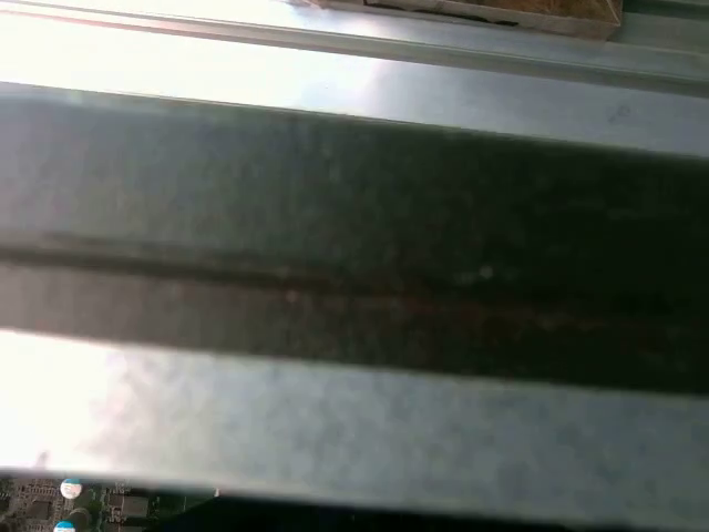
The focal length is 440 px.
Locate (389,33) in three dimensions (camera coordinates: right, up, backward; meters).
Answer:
(0.018, 0.112, -0.206)

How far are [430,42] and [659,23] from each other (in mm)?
115

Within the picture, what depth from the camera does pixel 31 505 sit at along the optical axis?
0.16 meters

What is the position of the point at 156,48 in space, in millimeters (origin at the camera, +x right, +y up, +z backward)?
(-91, 104, -203)

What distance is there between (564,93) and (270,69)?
138 millimetres

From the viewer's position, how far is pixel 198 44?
204 millimetres

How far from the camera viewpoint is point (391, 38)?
0.21 metres

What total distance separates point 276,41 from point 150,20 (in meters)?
0.06

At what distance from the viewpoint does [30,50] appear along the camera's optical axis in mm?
201

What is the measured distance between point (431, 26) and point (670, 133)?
0.12 meters

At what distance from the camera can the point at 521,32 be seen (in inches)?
8.20

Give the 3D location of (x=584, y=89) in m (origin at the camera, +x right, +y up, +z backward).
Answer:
(0.110, 0.086, -0.206)

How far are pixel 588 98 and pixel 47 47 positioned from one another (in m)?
0.25

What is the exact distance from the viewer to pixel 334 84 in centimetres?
20.3

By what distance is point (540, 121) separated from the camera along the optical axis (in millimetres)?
204

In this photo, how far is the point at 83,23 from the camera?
20.4 cm

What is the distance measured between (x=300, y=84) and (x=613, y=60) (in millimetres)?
150

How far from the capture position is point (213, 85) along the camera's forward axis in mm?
201
